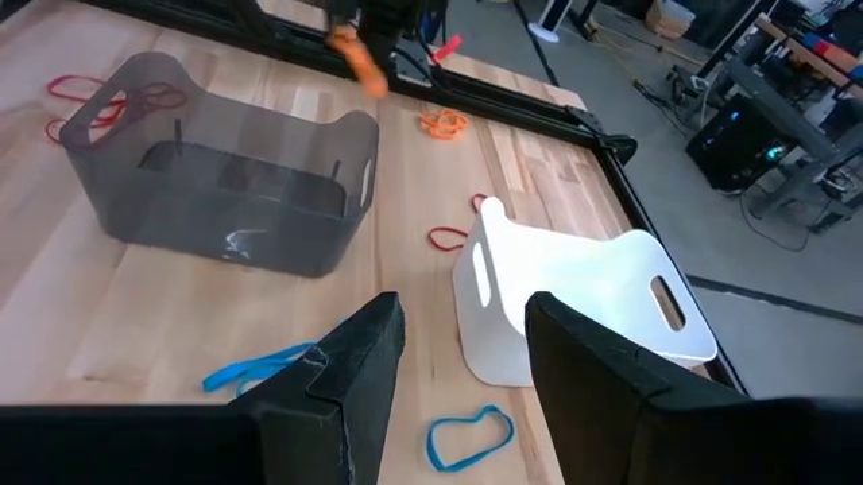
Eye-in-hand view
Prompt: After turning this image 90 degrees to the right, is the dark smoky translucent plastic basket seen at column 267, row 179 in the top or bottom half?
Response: top

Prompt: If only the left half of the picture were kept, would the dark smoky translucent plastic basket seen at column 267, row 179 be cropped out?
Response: no

